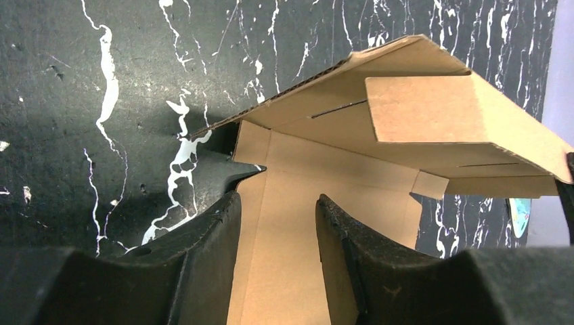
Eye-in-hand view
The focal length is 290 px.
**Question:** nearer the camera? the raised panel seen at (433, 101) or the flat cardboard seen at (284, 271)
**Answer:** raised panel

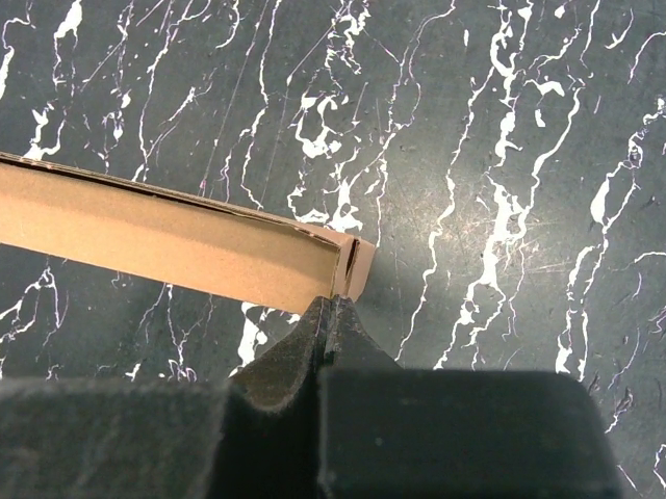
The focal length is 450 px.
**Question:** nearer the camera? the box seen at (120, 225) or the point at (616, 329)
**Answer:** box seen at (120, 225)

